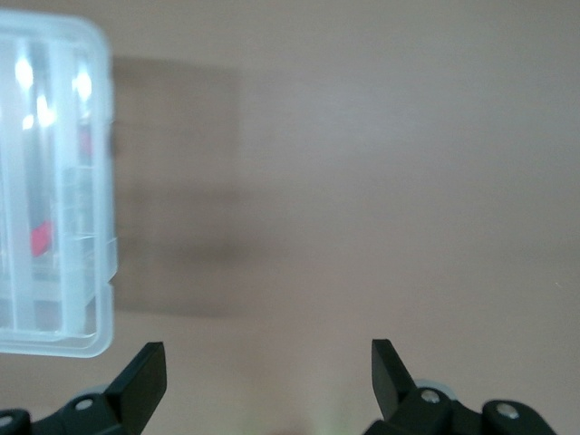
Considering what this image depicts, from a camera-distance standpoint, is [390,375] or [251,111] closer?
[390,375]

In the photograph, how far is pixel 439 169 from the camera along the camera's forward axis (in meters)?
0.58

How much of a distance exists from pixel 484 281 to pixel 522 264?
72 mm

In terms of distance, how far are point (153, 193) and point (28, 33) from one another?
25.8cm

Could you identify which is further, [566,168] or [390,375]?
[566,168]

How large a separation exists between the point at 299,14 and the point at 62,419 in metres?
0.57

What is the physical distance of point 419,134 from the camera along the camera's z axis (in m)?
0.57

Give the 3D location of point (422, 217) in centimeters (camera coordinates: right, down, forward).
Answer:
(22.1, -0.3, 59.4)

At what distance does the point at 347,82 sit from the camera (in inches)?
21.64

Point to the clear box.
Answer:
(54, 181)

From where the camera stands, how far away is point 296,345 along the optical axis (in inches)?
25.14

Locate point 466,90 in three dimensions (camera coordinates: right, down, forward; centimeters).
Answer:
(27.7, -20.5, 55.4)

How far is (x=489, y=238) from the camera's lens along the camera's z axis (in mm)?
603

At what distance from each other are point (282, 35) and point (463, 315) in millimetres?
569

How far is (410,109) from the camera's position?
55.9cm

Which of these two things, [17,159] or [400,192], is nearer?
[17,159]

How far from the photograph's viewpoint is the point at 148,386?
13.1 cm

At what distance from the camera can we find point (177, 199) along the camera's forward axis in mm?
582
